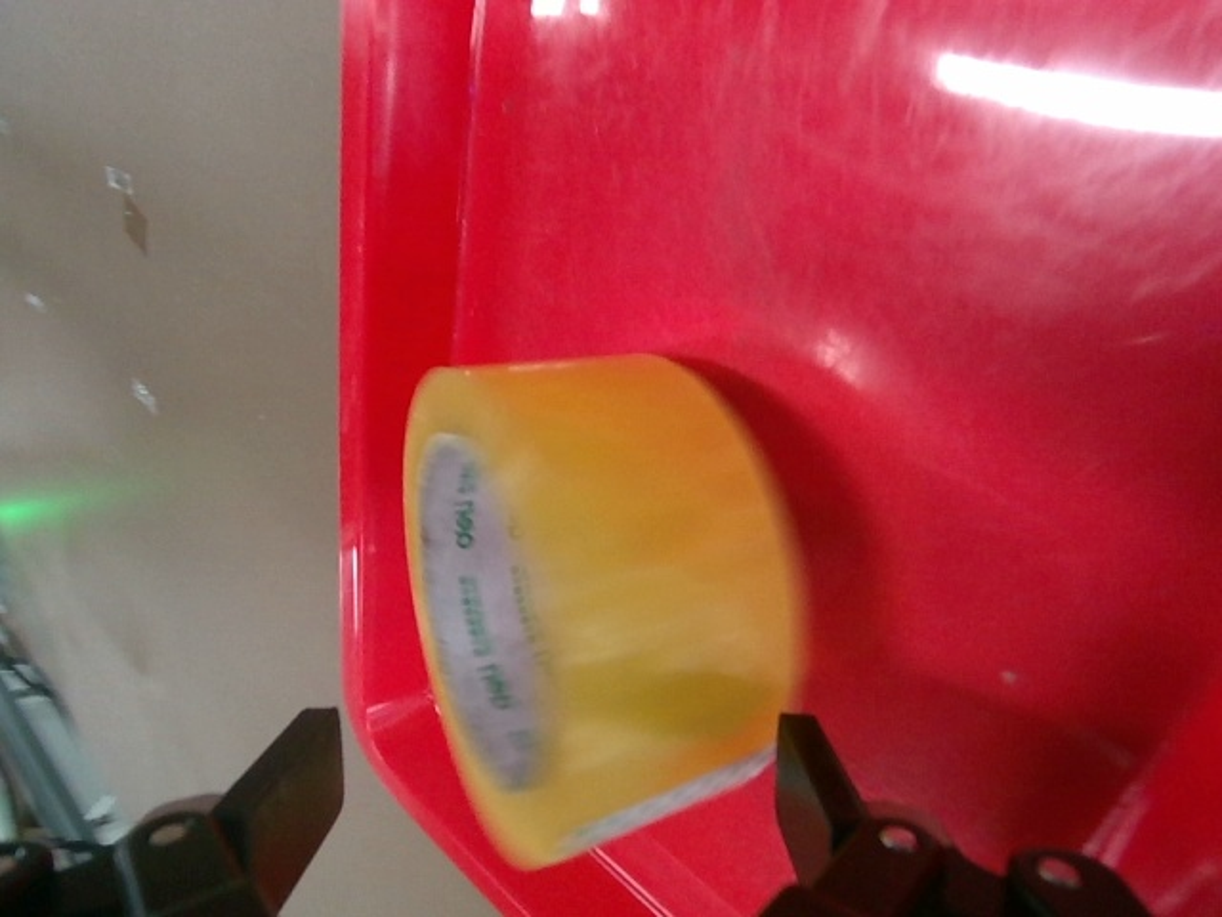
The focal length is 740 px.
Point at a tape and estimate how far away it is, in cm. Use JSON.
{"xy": [604, 583], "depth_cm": 13.0}
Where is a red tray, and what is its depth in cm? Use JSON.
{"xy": [944, 276], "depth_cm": 14.4}
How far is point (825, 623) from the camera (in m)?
0.182
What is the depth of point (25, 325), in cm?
61.0
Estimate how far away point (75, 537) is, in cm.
68.7
